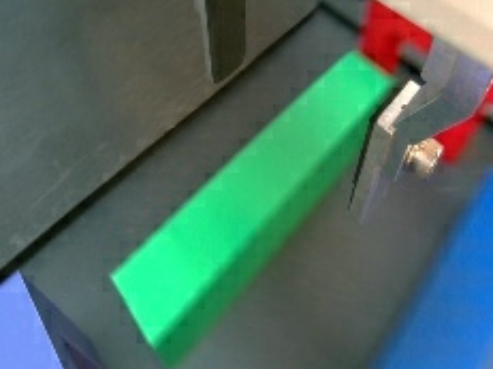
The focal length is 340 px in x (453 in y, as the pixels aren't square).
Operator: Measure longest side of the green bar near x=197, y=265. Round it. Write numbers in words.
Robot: Twenty centimetres.
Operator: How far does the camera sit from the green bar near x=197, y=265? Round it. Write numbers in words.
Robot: Seventeen centimetres.
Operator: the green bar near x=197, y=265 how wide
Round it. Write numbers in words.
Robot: Five centimetres.
